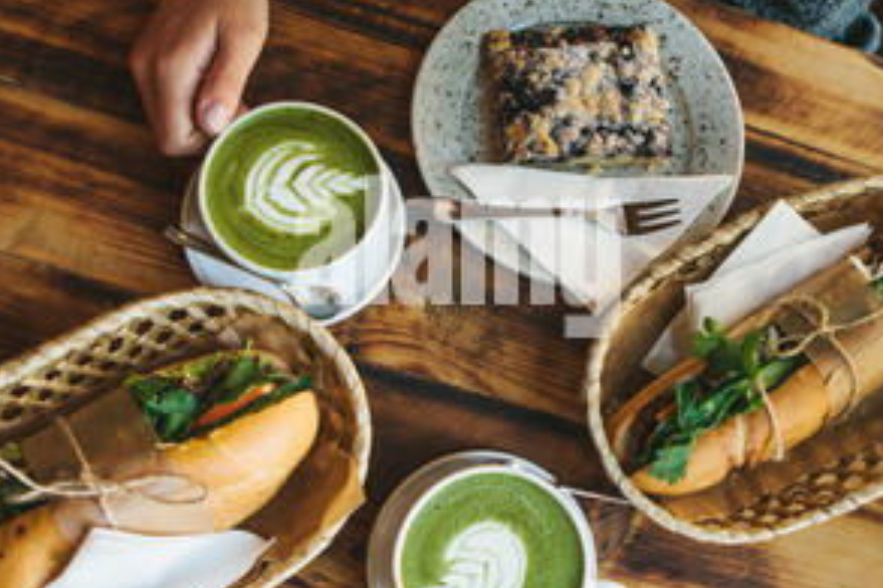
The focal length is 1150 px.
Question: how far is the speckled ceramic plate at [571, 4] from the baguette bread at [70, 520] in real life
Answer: ~41.0 centimeters

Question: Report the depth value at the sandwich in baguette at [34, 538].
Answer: ~58.4 centimeters

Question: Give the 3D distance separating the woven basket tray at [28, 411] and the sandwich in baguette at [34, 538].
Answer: ~7.3 centimeters

